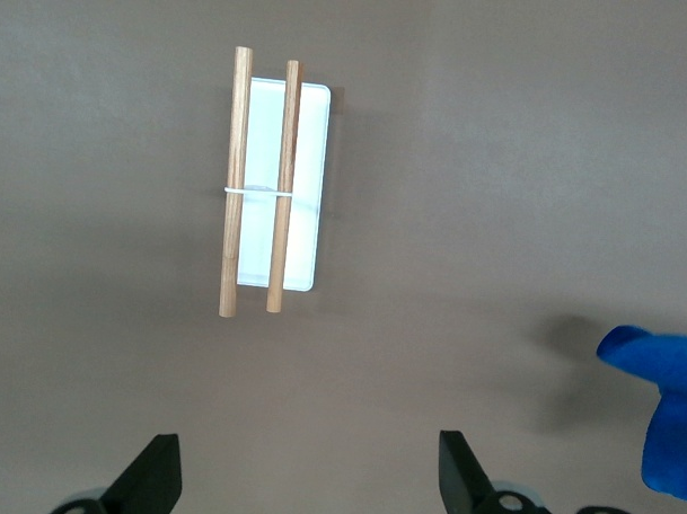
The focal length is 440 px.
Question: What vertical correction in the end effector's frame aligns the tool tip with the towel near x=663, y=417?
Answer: down by 88 millimetres

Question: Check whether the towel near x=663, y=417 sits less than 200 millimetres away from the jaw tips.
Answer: no

